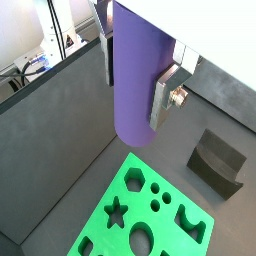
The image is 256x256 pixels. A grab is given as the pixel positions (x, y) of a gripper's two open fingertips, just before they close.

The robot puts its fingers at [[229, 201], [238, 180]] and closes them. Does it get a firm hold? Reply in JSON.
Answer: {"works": false, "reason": "off_balance"}

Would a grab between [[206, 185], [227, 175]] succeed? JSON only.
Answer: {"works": true}

